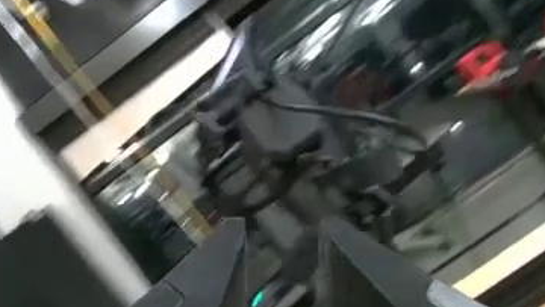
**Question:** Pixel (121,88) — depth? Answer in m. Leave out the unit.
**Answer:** 3.53

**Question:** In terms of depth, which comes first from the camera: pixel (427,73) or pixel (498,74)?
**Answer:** pixel (498,74)

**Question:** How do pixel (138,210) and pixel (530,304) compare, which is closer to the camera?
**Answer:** pixel (530,304)

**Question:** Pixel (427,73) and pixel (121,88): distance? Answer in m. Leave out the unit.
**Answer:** 2.20

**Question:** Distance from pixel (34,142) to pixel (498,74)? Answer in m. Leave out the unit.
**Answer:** 3.04

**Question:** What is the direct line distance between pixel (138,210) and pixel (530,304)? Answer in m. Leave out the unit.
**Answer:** 3.22

